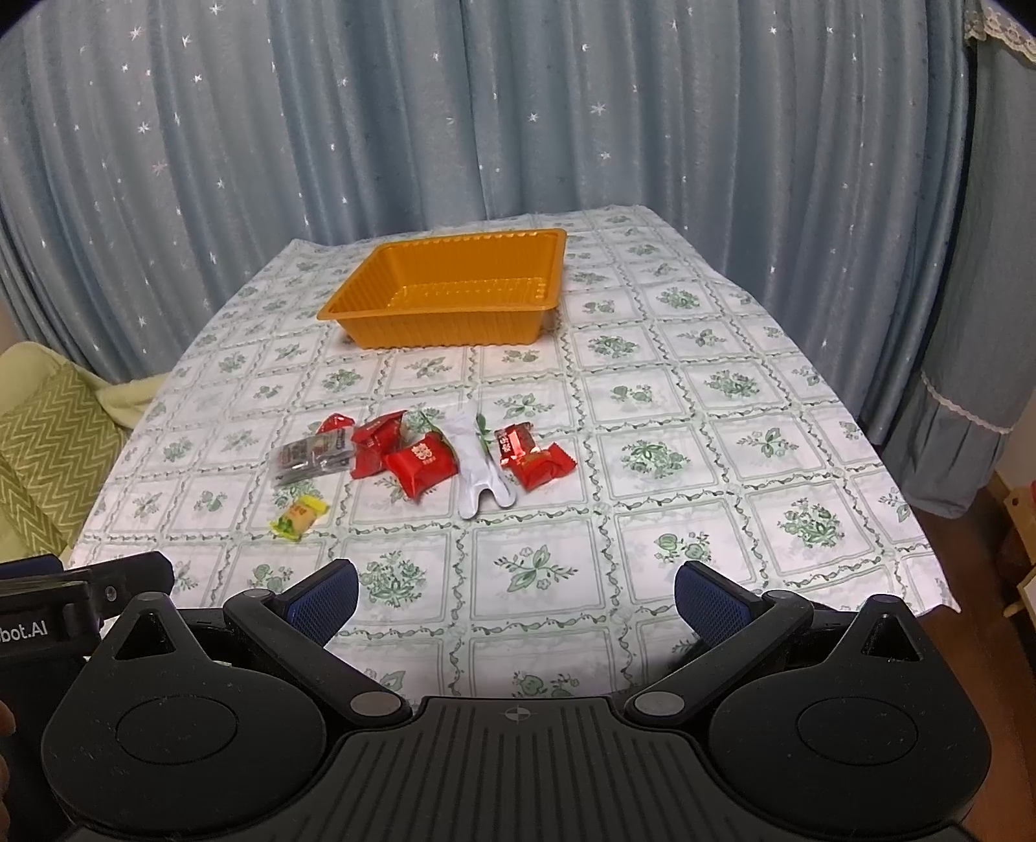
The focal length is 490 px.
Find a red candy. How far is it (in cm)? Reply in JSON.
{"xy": [426, 463], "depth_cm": 36.9}
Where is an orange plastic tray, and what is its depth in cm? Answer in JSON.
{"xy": [465, 287], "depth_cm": 64.0}
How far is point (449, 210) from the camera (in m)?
0.90
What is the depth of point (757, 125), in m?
0.77
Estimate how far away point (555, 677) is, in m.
0.26
